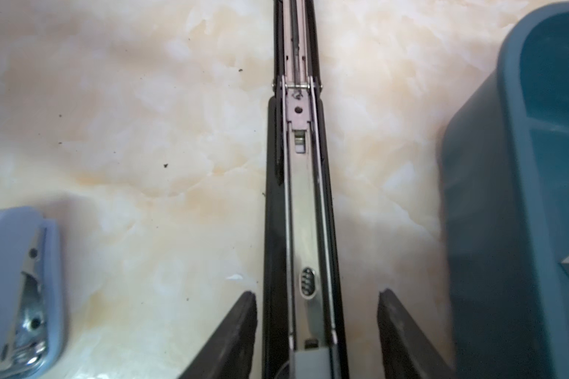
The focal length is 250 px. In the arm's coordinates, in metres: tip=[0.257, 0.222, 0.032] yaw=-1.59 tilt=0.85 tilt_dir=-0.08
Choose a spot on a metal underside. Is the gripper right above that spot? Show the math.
Metal underside: pixel (32, 303)
Going straight down, the gripper lands at: (313, 304)
Offset right in the picture ≈ -0.112 m
Offset up in the picture ≈ 0.000 m
Picture right, in the arm's axes = (cos(yaw), sin(yaw)) = (cos(-1.59), sin(-1.59)) = (-0.019, -1.000)
Picture up, in the arm's axes = (-sin(yaw), cos(yaw)) = (1.000, -0.019)
Move = offset right × picture right + offset up × picture up = -0.112 × (-0.019, -1.000) + 0.000 × (1.000, -0.019) = (0.002, 0.112) m
New position = tip + move = (0.257, 0.222) + (0.002, 0.112) = (0.259, 0.334) m
Distance to move = √(0.002² + 0.112²) = 0.112 m
Lined up (within 0.02 m)? 0.112 ≥ 0.02, so no
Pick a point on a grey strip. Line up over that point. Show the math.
Grey strip: pixel (309, 365)
Going straight down, the gripper lands at: (313, 304)
Offset right in the picture ≈ -0.002 m
Offset up in the picture ≈ -0.016 m
Picture right, in the arm's axes = (cos(yaw), sin(yaw)) = (cos(-1.59), sin(-1.59)) = (-0.019, -1.000)
Picture up, in the arm's axes = (-sin(yaw), cos(yaw)) = (1.000, -0.019)
Move = offset right × picture right + offset up × picture up = -0.002 × (-0.019, -1.000) + (-0.016) × (1.000, -0.019) = (-0.016, 0.002) m
New position = tip + move = (0.257, 0.222) + (-0.016, 0.002) = (0.241, 0.224) m
Distance to move = √((-0.016)² + 0.002²) = 0.016 m
Lined up to begin with (within 0.02 m)? 0.016 < 0.02, so yes
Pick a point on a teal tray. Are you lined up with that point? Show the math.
Teal tray: pixel (482, 209)
Going straight down, the gripper lands at: (313, 304)
Offset right in the picture ≈ 0.063 m
Offset up in the picture ≈ 0.031 m
Picture right, in the arm's axes = (cos(yaw), sin(yaw)) = (cos(-1.59), sin(-1.59)) = (-0.019, -1.000)
Picture up, in the arm's axes = (-sin(yaw), cos(yaw)) = (1.000, -0.019)
Move = offset right × picture right + offset up × picture up = 0.063 × (-0.019, -1.000) + 0.031 × (1.000, -0.019) = (0.030, -0.064) m
New position = tip + move = (0.257, 0.222) + (0.030, -0.064) = (0.287, 0.158) m
Distance to move = √(0.030² + (-0.064)²) = 0.071 m
Lined up (within 0.02 m)? 0.071 ≥ 0.02, so no
